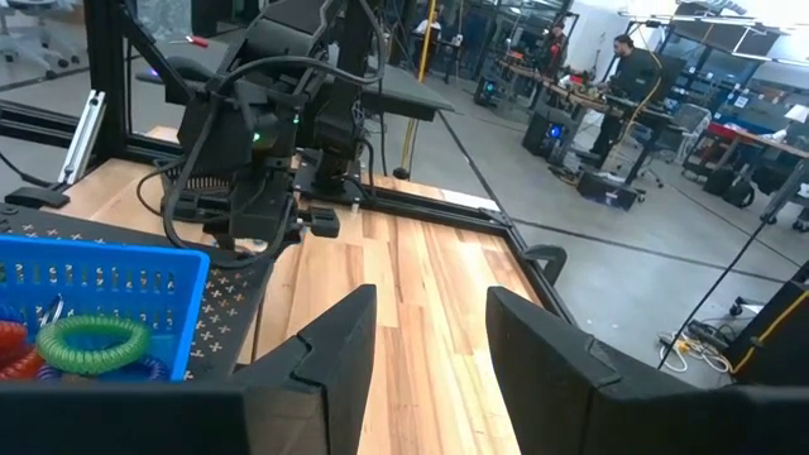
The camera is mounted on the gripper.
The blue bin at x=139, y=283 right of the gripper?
No

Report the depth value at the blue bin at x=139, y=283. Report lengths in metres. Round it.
0.24

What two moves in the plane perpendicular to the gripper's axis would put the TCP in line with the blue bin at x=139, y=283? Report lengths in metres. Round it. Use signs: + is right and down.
[-0.16, 0.06]

